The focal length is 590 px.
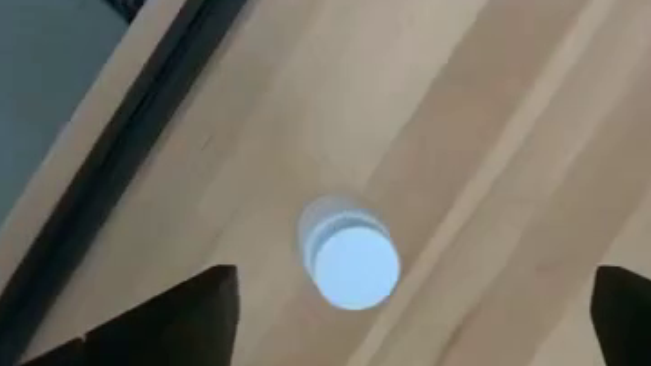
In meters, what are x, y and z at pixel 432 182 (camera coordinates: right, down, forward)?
(0.057, 0.000, 0.310)

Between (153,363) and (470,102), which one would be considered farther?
(470,102)

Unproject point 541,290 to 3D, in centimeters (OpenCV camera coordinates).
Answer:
(12.2, 6.1, 32.2)

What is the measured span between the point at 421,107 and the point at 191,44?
11.8 cm

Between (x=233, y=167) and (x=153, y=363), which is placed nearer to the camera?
(x=153, y=363)

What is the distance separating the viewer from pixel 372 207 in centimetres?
30.9

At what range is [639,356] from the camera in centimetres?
9.5

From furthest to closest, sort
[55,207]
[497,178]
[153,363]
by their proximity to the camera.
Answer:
[497,178], [55,207], [153,363]

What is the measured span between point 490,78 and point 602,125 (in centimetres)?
7.0

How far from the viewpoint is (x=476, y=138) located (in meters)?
0.309

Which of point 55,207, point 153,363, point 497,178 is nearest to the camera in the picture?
point 153,363

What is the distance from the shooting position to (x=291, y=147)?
301 mm

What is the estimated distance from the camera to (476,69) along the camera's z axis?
1.001ft

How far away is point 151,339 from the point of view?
77 millimetres

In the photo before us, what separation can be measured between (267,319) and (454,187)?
0.398 ft

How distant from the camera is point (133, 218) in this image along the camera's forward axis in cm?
29.8

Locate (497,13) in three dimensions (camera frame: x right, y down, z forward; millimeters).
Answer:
(90, -89, 303)

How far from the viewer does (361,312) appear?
1.031ft

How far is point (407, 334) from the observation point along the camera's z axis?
31.8 centimetres

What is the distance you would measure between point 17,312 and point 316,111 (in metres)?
0.172

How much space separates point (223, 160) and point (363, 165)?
0.071 metres

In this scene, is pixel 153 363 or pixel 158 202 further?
pixel 158 202

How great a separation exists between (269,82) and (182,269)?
104 mm
